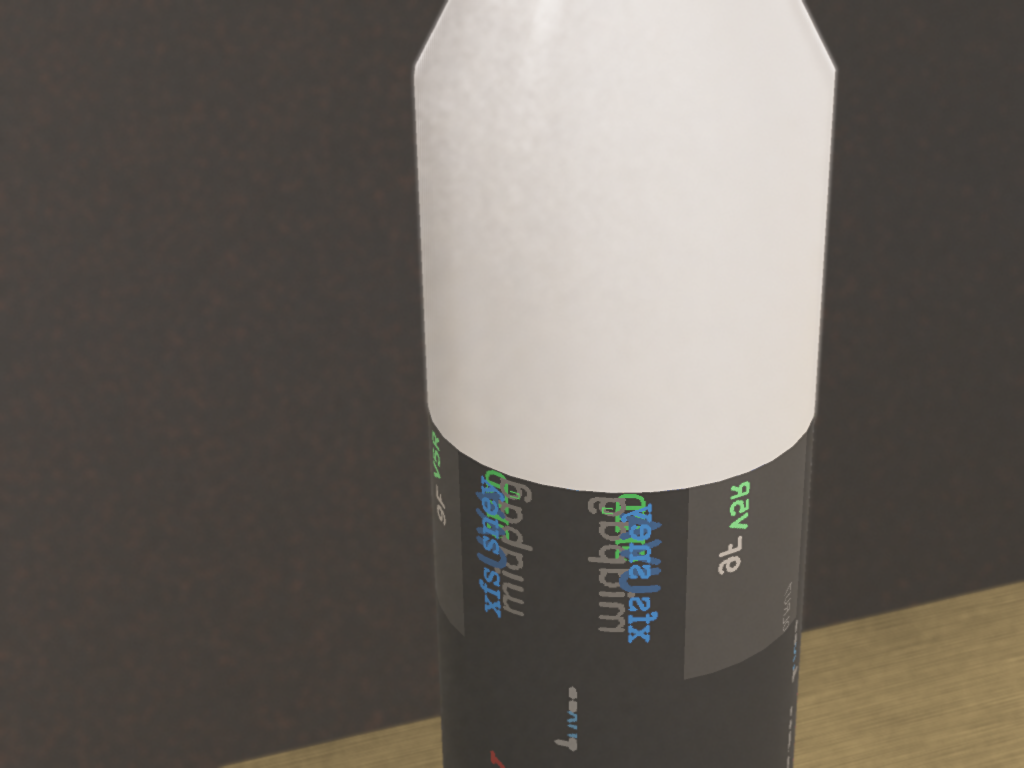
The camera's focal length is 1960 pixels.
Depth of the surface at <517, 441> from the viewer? about 410 mm
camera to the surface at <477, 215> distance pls about 392 mm
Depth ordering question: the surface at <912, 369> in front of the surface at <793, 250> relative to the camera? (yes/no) no
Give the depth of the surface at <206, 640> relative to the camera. about 962 mm
